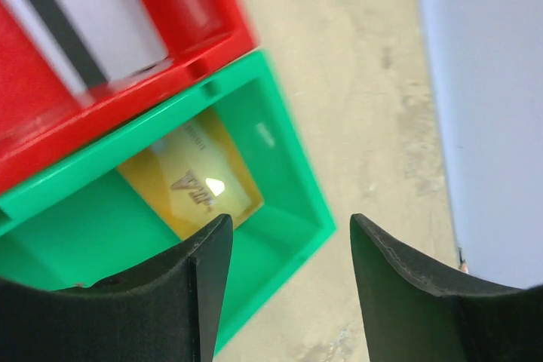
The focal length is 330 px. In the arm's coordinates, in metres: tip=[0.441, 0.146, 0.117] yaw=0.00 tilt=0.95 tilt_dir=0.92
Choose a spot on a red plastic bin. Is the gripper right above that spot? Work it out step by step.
Red plastic bin: pixel (29, 111)
Spot straight below the gripper: (206, 189)
Error right in the image ≈ -0.087 m
Error up in the image ≈ 0.050 m
Image right, in the arm's axes = (cos(yaw), sin(yaw)) = (cos(0.00), sin(0.00)) = (1.000, 0.000)
Image up, in the arm's axes = (-sin(yaw), cos(yaw)) = (0.000, 1.000)
Move = error right × image right + error up × image up = -0.087 × (1.000, 0.000) + 0.050 × (0.000, 1.000) = (-0.087, 0.050) m
Goal = tip + move = (0.441, 0.146) + (-0.087, 0.050) = (0.354, 0.196) m
Distance to move = √((-0.087)² + 0.050²) = 0.100 m
Lined up (within 0.02 m)? 0.100 ≥ 0.02, so no
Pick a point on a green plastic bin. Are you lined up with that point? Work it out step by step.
Green plastic bin: pixel (69, 229)
Spot straight below the gripper: (206, 189)
Error right in the image ≈ -0.077 m
Error up in the image ≈ -0.015 m
Image right, in the arm's axes = (cos(yaw), sin(yaw)) = (cos(0.00), sin(0.00)) = (1.000, 0.000)
Image up, in the arm's axes = (-sin(yaw), cos(yaw)) = (0.000, 1.000)
Move = error right × image right + error up × image up = -0.077 × (1.000, 0.000) + (-0.015) × (0.000, 1.000) = (-0.077, -0.015) m
Goal = tip + move = (0.441, 0.146) + (-0.077, -0.015) = (0.364, 0.131) m
Distance to move = √((-0.077)² + (-0.015)²) = 0.078 m
Lined up (within 0.02 m)? 0.078 ≥ 0.02, so no
